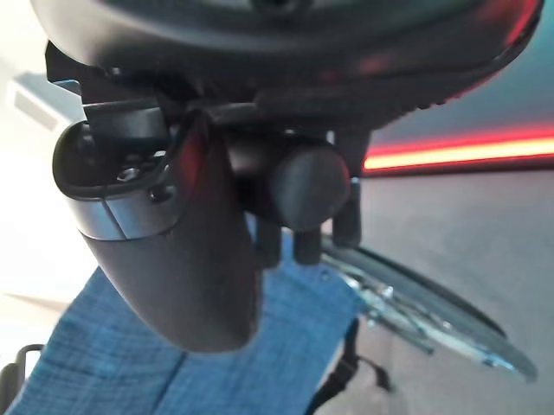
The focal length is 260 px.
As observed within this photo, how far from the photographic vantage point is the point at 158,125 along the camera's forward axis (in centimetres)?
5.4

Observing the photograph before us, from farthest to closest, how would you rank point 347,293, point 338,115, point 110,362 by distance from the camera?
point 347,293 → point 110,362 → point 338,115

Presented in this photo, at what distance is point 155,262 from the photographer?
0.06m

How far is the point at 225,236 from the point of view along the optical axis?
7.1cm

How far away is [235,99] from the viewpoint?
6.0 cm

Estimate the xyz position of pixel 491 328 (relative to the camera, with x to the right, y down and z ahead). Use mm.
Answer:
(233, 123, 281)

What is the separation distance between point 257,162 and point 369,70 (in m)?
0.04

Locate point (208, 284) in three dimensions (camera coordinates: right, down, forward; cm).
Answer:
(-1.8, 1.9, 7.1)

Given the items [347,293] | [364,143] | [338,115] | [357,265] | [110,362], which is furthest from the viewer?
[347,293]

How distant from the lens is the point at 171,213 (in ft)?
0.18

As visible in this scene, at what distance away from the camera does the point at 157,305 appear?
0.233 ft

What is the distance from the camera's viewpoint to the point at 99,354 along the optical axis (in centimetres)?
13.9

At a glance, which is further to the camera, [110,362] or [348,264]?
[348,264]

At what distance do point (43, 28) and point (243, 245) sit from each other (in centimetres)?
6.4

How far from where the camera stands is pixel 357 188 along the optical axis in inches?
5.22

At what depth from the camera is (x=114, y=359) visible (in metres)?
0.14

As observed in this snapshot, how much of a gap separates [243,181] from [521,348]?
2.186ft

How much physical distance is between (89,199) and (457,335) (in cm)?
37.3

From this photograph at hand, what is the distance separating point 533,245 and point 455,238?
14.4cm

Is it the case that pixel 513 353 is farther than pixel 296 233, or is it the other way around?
pixel 513 353

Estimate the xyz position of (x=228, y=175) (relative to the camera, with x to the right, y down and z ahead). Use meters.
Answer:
(-0.013, -0.011, 0.071)

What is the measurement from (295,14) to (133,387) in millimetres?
192

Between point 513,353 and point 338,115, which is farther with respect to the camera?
point 513,353
